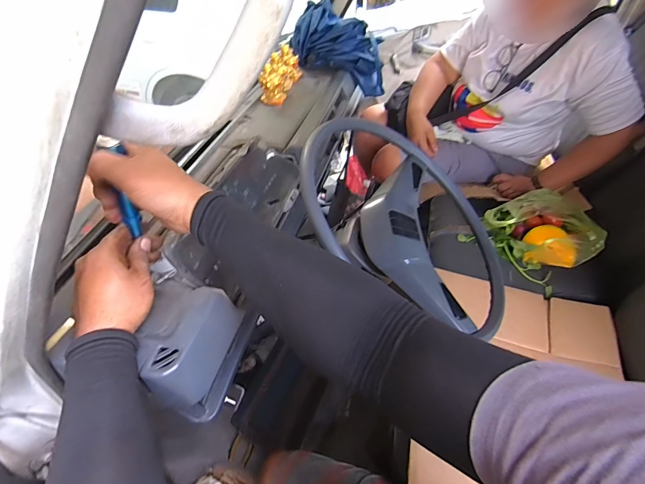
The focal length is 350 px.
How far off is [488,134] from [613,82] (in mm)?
317

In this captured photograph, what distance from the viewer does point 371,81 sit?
1.11 metres

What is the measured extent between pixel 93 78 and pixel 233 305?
1.107ft

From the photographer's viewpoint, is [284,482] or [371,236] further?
[284,482]

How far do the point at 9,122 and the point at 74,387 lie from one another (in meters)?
0.26

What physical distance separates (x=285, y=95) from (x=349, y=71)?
0.814ft

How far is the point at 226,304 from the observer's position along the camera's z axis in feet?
1.53

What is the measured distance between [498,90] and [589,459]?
3.660 ft

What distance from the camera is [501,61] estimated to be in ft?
3.41

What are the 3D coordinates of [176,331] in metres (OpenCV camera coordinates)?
(-0.172, 0.106, 0.417)

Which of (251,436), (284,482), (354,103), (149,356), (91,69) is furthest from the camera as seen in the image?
(354,103)

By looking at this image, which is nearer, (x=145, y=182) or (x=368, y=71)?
(x=145, y=182)

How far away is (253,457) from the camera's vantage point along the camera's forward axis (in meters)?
0.93

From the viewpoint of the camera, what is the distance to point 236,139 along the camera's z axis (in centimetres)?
76.8

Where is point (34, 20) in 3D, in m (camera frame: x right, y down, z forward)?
(-0.122, -0.094, 0.150)

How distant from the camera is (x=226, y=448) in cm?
96.4

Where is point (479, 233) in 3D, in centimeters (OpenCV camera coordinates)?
(28.8, -1.6, 64.9)

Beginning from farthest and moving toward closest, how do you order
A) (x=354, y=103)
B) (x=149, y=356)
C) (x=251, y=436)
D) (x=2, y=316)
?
(x=354, y=103) > (x=251, y=436) > (x=149, y=356) > (x=2, y=316)

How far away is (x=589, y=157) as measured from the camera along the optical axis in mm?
1032

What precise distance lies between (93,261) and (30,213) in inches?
6.55

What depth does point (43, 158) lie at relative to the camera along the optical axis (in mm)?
202

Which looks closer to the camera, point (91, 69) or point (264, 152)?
point (91, 69)

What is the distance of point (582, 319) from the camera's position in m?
0.77
